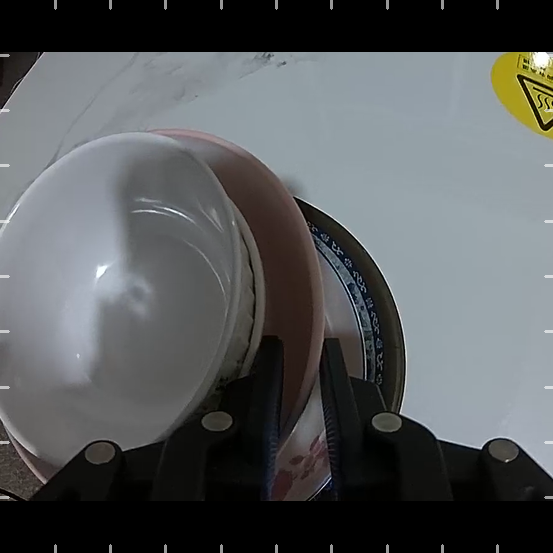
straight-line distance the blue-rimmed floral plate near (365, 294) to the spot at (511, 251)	3.8in
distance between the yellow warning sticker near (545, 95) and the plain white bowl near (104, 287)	12.5in
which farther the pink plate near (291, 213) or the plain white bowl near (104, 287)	The plain white bowl
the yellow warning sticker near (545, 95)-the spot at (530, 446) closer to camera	The spot at (530, 446)
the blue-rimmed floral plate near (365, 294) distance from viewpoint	7.2in
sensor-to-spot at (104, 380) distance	5.8in
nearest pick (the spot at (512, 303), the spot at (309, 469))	The spot at (309, 469)
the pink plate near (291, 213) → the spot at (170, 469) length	3.4in
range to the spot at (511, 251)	7.6in
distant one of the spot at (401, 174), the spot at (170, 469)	The spot at (401, 174)
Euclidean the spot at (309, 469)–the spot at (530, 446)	4.8in
